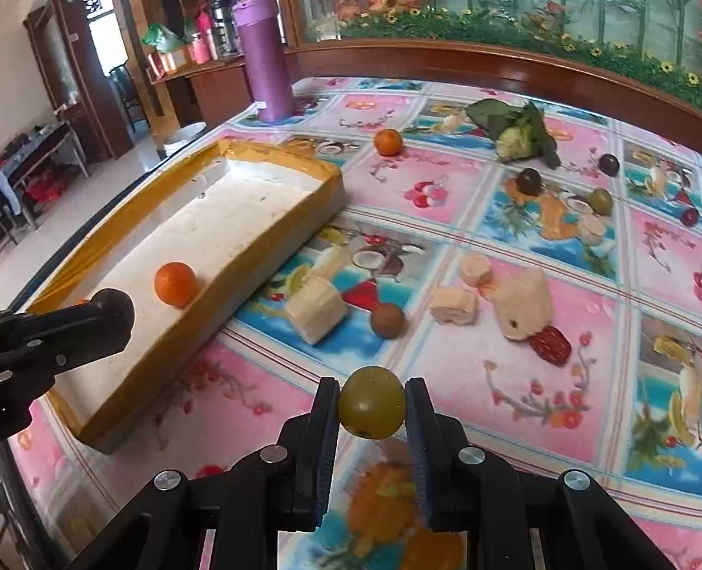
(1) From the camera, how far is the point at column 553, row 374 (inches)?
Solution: 7.1 inches
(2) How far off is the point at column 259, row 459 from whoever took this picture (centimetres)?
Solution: 7.3 centimetres
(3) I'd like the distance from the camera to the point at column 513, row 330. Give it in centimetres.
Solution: 18.8 centimetres
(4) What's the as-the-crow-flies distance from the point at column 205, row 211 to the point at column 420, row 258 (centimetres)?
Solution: 23.2 centimetres
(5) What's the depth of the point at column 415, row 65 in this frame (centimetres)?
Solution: 110.8 centimetres
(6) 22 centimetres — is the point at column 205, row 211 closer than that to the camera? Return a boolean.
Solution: false
